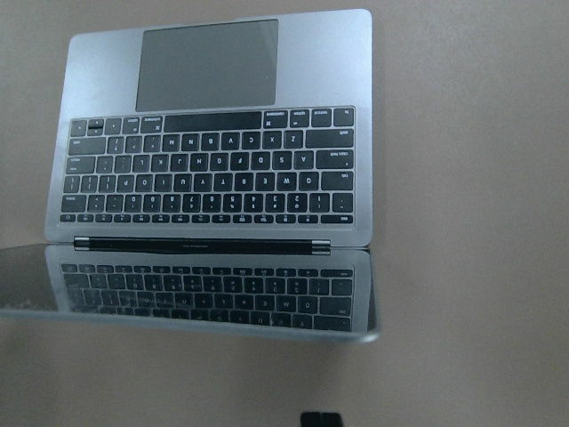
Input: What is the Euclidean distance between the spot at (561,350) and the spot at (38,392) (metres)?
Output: 0.441
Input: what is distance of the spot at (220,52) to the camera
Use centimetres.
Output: 39.0
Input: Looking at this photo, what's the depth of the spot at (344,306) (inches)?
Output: 6.8
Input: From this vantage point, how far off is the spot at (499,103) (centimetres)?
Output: 34.1
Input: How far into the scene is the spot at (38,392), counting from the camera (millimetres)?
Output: 374
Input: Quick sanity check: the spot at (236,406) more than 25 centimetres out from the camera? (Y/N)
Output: Y
